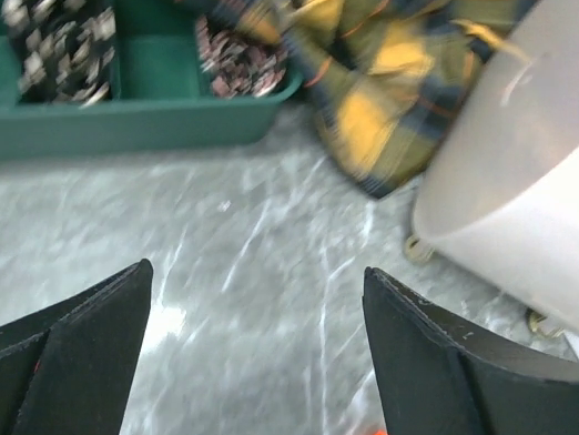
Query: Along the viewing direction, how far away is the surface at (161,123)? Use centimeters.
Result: 29.2 centimeters
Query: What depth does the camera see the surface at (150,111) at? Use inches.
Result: 10.6 inches
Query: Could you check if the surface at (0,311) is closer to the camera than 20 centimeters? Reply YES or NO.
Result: NO
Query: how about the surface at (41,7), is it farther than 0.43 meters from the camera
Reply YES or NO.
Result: NO
